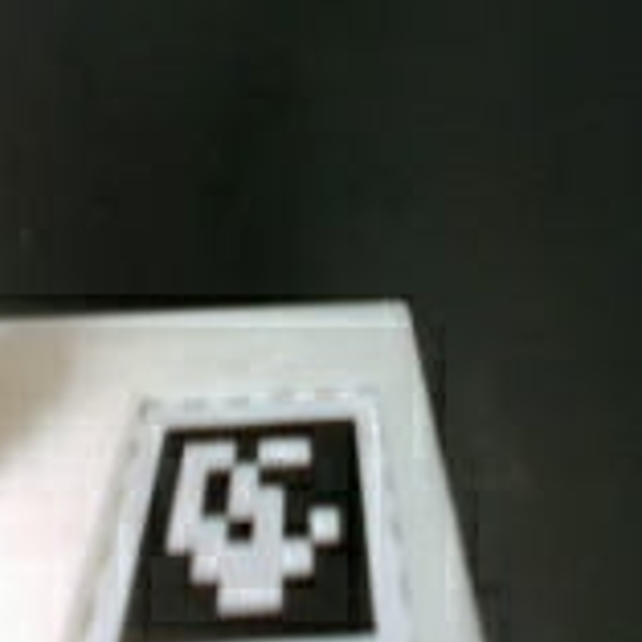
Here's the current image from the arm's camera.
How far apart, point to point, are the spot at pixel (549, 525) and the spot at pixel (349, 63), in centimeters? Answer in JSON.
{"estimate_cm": 7.6}

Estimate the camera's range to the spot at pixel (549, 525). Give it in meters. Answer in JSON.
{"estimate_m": 0.149}

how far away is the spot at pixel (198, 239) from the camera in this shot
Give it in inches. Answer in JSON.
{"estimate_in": 5.1}

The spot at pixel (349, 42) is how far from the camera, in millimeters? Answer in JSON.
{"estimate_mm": 123}

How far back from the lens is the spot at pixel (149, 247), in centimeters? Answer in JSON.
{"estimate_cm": 13.1}

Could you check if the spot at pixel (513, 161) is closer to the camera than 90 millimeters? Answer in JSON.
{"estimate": false}

